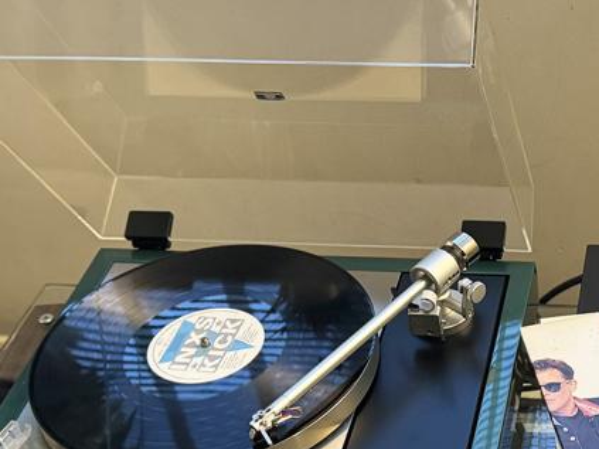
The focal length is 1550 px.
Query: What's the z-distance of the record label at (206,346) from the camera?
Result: Approximately 132.4 cm
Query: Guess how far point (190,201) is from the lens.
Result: Approximately 152.8 cm
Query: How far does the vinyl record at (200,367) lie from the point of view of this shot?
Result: Approximately 130.7 cm
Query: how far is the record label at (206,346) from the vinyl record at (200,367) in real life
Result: Approximately 2.5 cm
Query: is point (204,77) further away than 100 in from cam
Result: Nope
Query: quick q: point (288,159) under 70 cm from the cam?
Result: Nope
